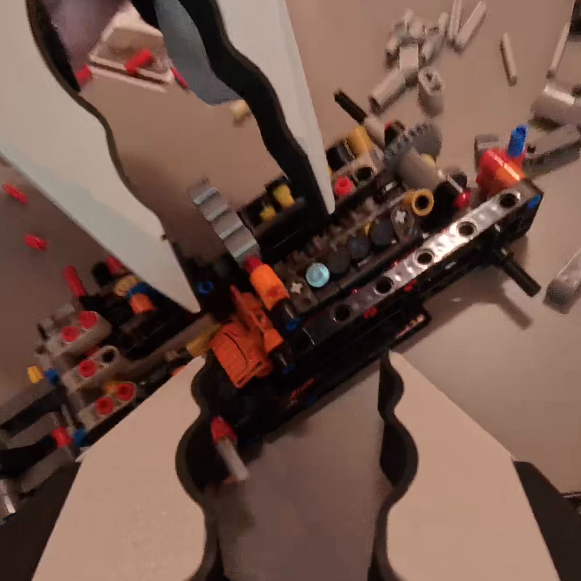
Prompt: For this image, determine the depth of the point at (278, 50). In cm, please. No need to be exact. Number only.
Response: 14

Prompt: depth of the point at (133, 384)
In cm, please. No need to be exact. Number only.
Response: 16

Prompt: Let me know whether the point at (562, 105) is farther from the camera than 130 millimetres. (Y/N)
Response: Y

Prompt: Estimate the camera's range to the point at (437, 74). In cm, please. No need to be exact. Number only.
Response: 23

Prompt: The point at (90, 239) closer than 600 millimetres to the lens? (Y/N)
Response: Y

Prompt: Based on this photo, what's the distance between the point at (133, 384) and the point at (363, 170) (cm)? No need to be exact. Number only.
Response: 11

